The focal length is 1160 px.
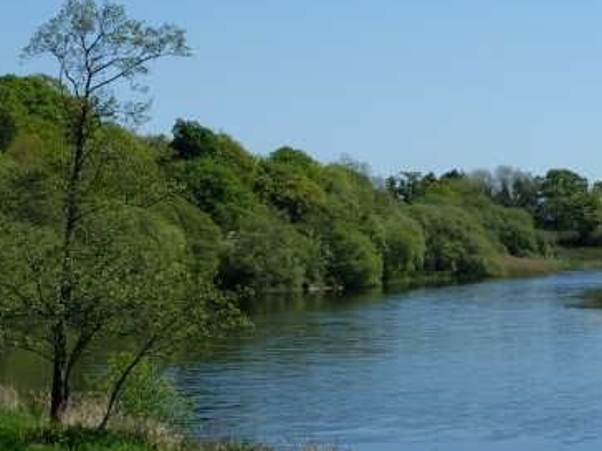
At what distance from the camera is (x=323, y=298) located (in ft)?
251

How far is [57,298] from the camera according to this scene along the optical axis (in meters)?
19.8

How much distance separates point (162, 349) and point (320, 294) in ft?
196

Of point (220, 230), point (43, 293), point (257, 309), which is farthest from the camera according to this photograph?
point (220, 230)

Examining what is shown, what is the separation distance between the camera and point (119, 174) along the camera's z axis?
20620 mm

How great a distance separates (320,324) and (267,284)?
22258 mm

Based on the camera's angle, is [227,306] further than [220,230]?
No

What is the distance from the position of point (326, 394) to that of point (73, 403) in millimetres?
11435

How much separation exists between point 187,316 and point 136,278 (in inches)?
42.6

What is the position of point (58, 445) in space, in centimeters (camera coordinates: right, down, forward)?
(-379, 343, 1900)

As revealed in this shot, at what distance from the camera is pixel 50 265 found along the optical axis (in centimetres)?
2030

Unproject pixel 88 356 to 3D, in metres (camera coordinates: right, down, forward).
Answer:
(-6.52, 3.98, 36.91)

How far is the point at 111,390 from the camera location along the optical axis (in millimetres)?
20910

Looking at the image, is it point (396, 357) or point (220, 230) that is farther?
point (220, 230)

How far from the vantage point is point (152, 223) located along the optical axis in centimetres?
2228

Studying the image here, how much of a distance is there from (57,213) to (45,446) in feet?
14.1

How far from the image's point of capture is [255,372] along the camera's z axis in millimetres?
37119

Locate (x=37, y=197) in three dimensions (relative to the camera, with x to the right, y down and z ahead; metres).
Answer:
(-4.63, -0.52, 20.87)

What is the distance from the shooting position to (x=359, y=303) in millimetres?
71512

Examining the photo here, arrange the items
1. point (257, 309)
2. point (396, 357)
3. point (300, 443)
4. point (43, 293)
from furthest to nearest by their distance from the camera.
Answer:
point (257, 309) > point (396, 357) > point (300, 443) > point (43, 293)

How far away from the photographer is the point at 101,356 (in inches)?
1455

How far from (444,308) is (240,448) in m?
48.4
